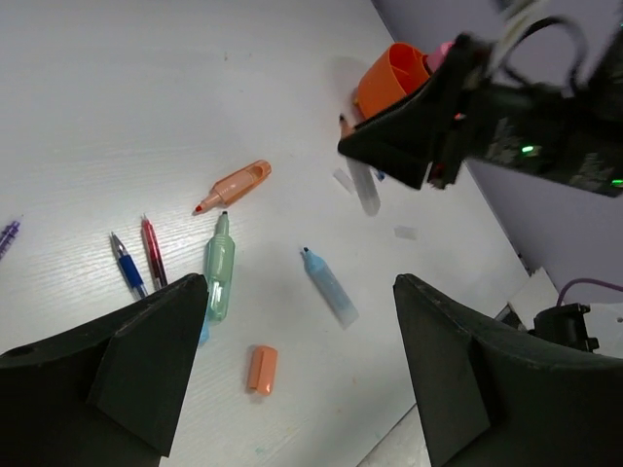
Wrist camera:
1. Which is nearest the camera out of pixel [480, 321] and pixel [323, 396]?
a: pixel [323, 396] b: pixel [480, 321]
b
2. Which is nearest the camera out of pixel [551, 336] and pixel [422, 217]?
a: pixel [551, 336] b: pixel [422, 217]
a
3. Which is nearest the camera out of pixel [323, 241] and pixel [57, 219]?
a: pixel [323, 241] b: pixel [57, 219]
b
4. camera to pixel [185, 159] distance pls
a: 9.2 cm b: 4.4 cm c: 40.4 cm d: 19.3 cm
c
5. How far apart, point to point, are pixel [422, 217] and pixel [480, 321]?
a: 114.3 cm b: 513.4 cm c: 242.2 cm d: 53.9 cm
d
